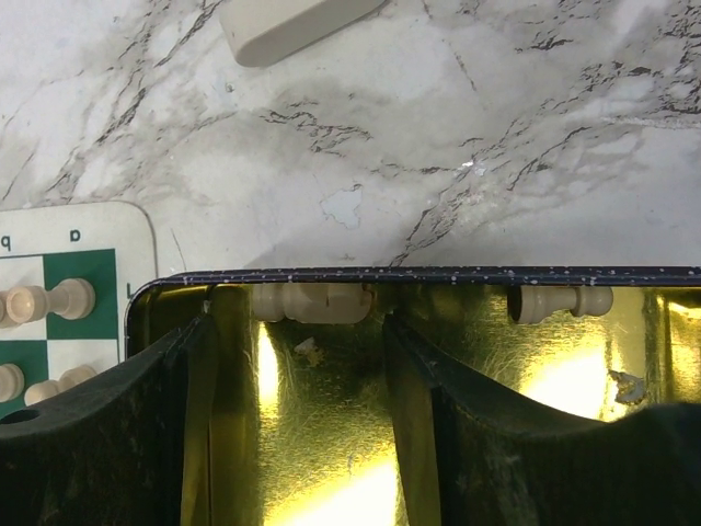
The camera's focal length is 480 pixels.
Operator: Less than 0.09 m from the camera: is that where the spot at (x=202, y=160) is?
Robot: Nope.
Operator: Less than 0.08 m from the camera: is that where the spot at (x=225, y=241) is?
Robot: Nope.
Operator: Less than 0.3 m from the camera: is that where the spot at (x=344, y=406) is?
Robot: Yep.
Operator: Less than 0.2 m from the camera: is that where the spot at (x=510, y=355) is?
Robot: Yep.
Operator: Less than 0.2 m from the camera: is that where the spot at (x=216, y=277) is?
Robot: Yep.
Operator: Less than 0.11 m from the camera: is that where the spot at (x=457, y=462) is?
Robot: Yep.
